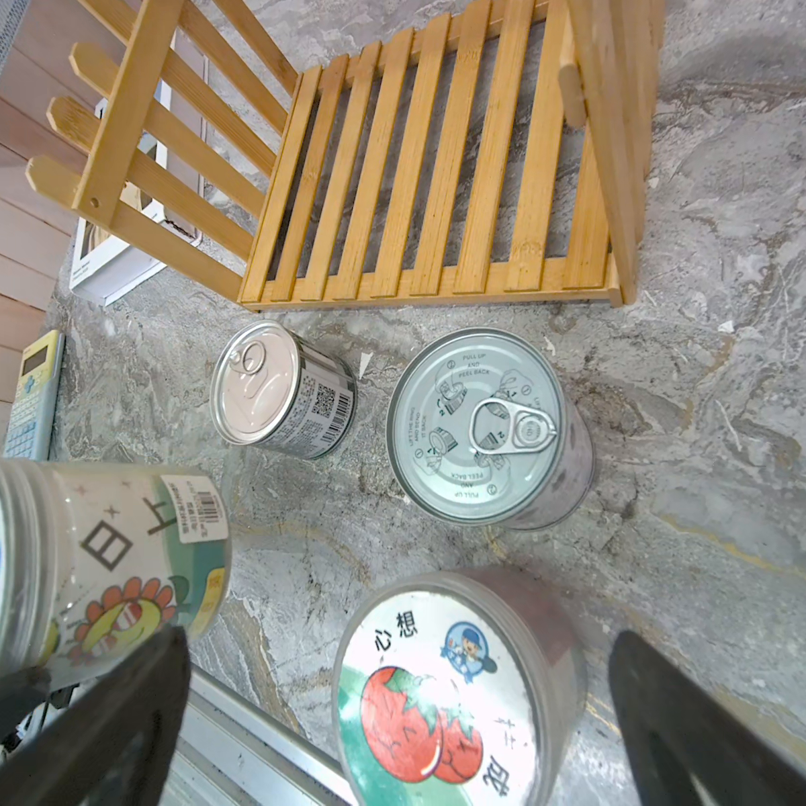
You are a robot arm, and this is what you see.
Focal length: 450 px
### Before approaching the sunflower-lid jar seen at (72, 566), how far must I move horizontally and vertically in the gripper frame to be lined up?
Left: 111 mm / down: 28 mm.

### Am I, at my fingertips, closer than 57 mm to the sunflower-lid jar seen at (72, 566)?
Nope.

